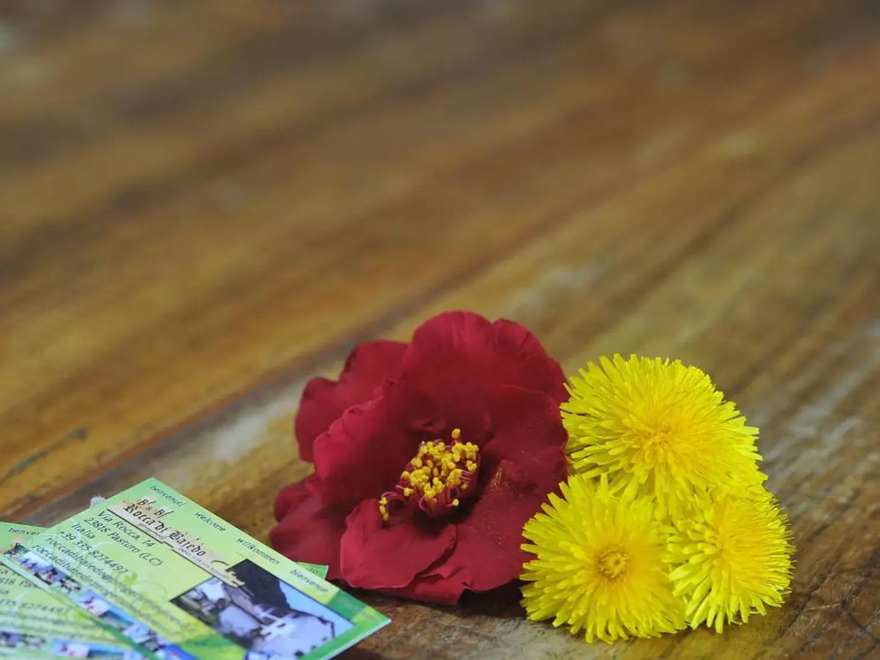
**Question:** Ignore everything else; how wide is the red camellia flower @ (427,459) in mm? Leave out the unit.
**Answer:** 72

**Question:** Estimate, in the real 3D scene, the distance from the red flower petal @ (478,359) to the yellow dandelion flower @ (657,430). Use mm. Leave out the unit.
**Answer:** 46

**Question:** Check the length of the yellow stamen @ (436,476). Use mm. Leave out the unit.
**Answer:** 28

**Question:** What's the real length of the yellow dandelion flower @ (657,430), longest dimension in mm? Leave out the unit.
**Answer:** 47

**Question:** Could you work out the distance between the red camellia flower @ (427,459) and the yellow stamen @ (436,476) in mm? Leave out the unit.
**Answer:** 6

